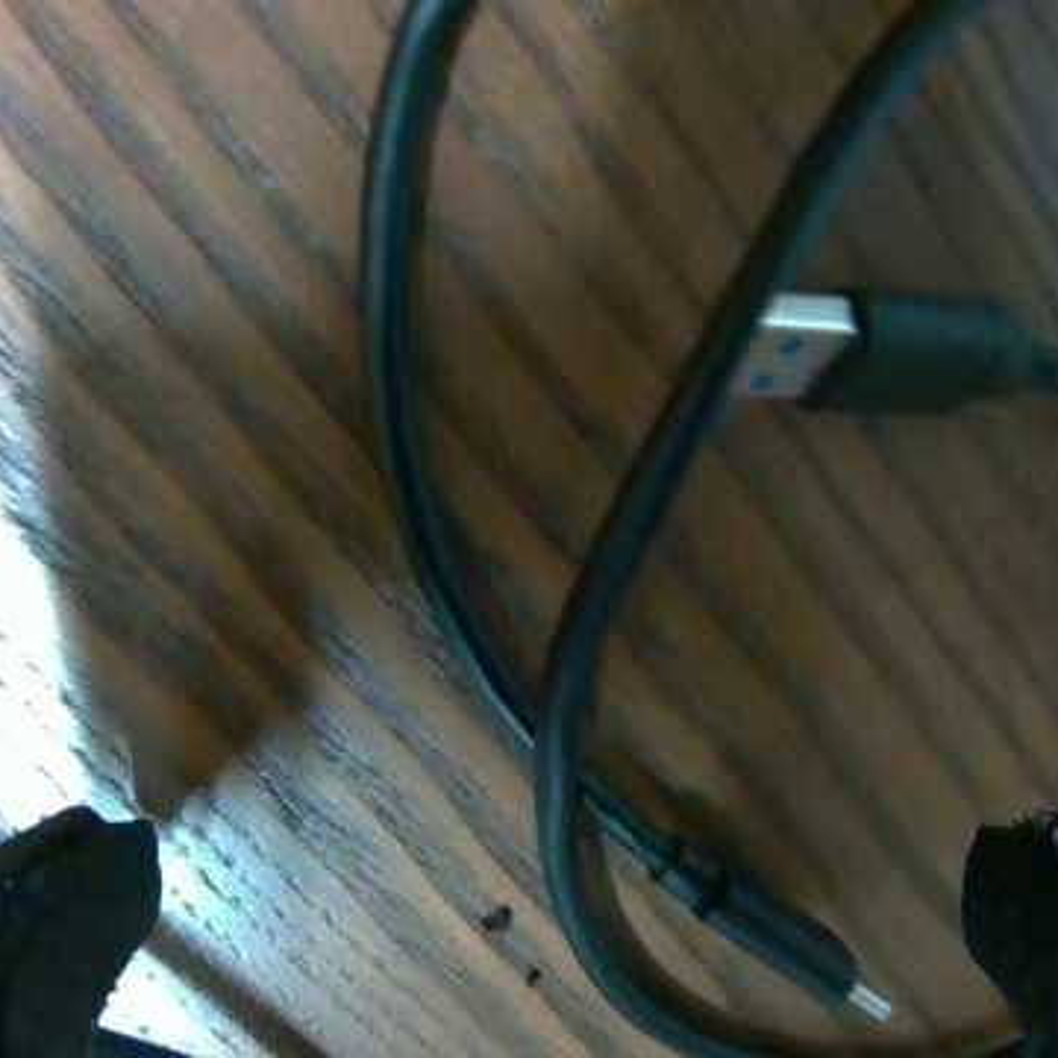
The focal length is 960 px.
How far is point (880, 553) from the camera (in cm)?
11.4
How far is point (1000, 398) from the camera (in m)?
0.110
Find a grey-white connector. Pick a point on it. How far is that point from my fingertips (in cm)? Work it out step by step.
Where the fingertips would meet: at (559, 869), depth ≈ 9.5 cm
Grey-white connector: at (806, 327), depth ≈ 10.0 cm
Ahead = object depth - fingertip depth = 10.0 - 9.5 = 0.5 cm
Right of the fingertips ≈ 2.6 cm
Down from the fingertips ≈ -5.5 cm
Straight-line distance = sqrt(ahead^2 + right^2 + down^2) = sqrt(0.5^2 + 2.6^2 + (-5.5)^2) = 6.1 cm
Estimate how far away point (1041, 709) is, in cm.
12.5
